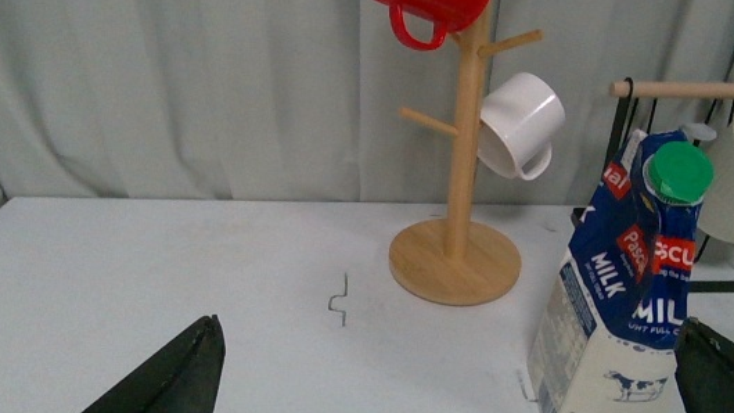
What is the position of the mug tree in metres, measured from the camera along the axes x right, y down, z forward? (0.064, 0.051, 0.514)
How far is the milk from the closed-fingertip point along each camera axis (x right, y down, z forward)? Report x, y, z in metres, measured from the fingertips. (0.116, 0.041, 0.189)
